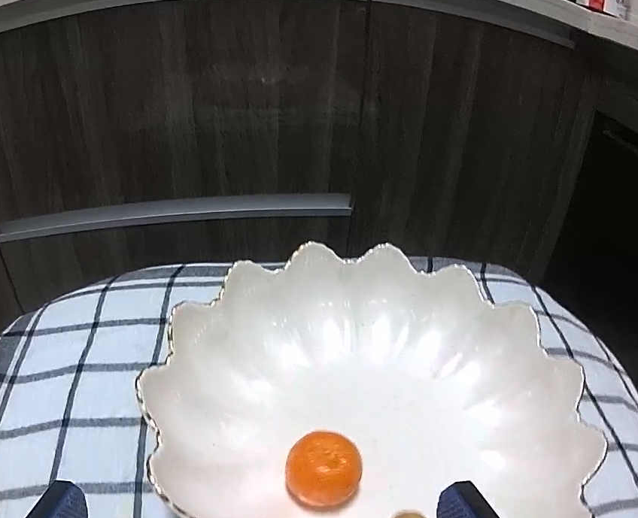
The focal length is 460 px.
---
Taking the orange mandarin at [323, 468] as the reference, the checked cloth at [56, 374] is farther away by 8 centimeters.
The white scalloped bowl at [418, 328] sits 36 centimeters from the camera.
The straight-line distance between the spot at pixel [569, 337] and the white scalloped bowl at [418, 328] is 17 centimeters.
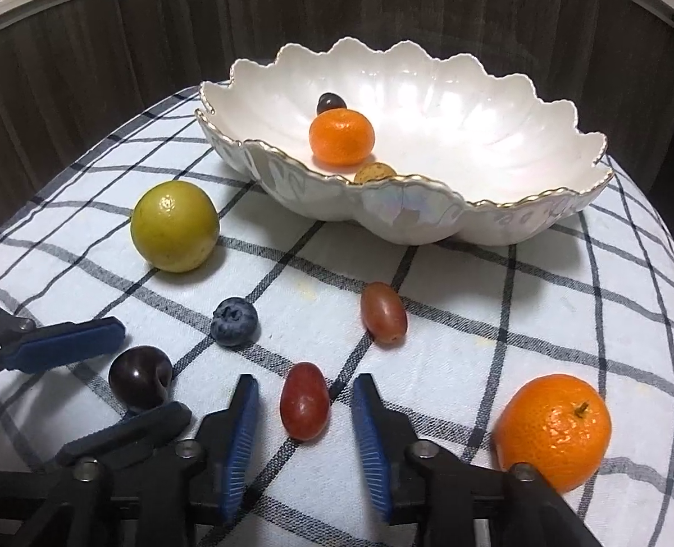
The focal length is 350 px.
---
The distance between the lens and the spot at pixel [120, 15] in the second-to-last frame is 51 centimeters.
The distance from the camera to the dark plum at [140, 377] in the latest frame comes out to 11 centimeters.
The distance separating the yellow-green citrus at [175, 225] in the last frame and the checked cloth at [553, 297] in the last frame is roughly 20 centimeters.
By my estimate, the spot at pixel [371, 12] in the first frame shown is 58 centimeters from the camera.
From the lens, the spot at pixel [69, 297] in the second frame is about 16 centimeters away.
